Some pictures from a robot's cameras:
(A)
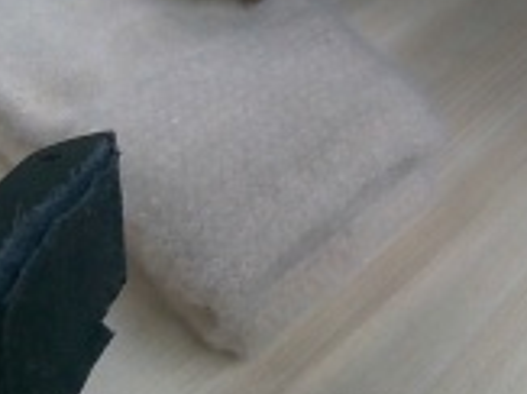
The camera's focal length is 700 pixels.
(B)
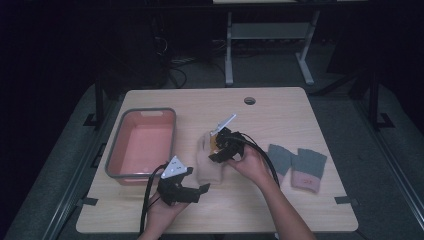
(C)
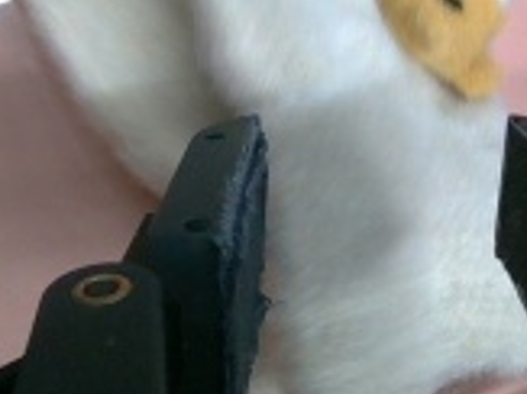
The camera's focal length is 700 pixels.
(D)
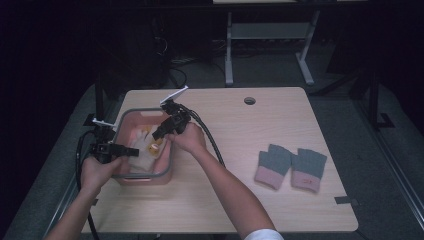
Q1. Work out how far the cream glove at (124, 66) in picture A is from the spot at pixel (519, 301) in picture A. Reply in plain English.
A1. Straight-line distance, the cream glove at (124, 66) in picture A to the spot at pixel (519, 301) in picture A: 0.112 m.

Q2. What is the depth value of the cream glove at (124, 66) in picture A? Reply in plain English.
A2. Measured from the camera, the cream glove at (124, 66) in picture A is 0.157 m away.

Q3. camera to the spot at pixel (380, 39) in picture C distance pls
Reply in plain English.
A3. Seen from the camera, the spot at pixel (380, 39) in picture C lies at a depth of 0.127 m.

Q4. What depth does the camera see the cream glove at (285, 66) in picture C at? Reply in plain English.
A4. By my estimate, the cream glove at (285, 66) in picture C is 0.111 m from the camera.

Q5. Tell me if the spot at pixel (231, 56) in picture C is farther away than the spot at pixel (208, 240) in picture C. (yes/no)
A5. yes

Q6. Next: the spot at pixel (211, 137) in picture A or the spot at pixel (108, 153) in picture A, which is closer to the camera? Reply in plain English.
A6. Looking at the spot at pixel (211, 137) in picture A and the spot at pixel (108, 153) in picture A, the camera sits closer to the spot at pixel (108, 153) in picture A.

